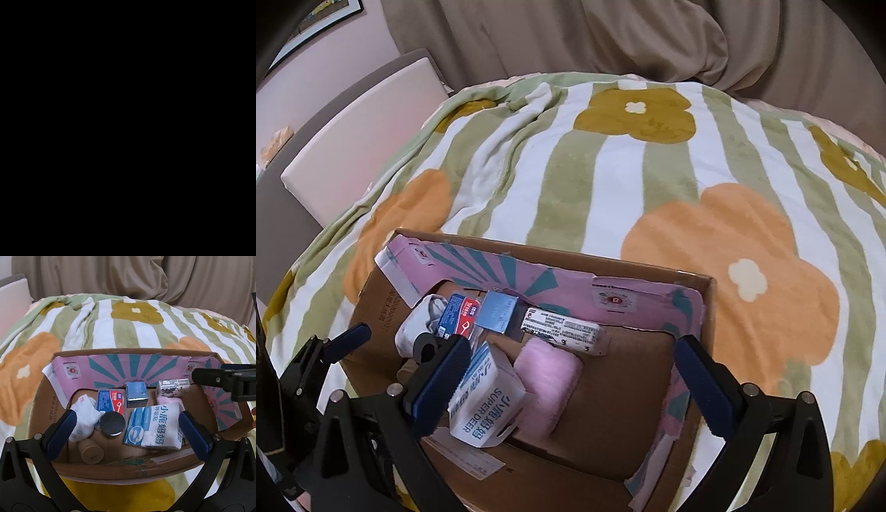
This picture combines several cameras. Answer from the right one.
Report the point-to-point distance between the pink cloth at <548, 383> and the tissue pack at <565, 330>. Report lengths in centimetres. Tell me briefly. About 4.7 centimetres.
which one closer to camera, the pink cloth at <548, 383> or pixel <502, 340>? Tell me briefly. The pink cloth at <548, 383>, it seems.
Tell me how far it is between pixel <603, 391> and pixel <502, 340>. Report lengths in centimetres. Tell me briefly. 11.3 centimetres
